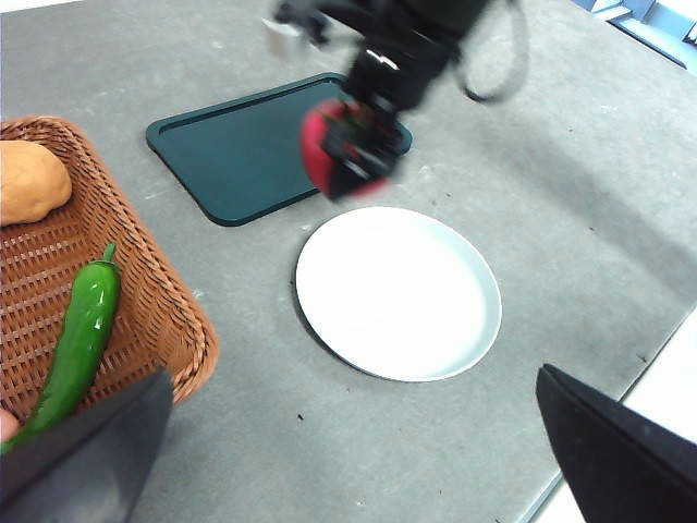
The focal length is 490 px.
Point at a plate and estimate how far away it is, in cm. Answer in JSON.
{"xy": [398, 295], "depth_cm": 45.3}
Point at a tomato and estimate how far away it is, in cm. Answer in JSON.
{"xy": [315, 148], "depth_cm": 41.4}
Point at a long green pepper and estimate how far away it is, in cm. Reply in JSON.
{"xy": [80, 339], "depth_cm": 33.7}
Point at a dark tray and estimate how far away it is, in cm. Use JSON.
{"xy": [245, 153], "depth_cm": 53.3}
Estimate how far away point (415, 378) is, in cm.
39.6
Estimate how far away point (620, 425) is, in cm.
9.0
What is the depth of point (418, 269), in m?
0.476
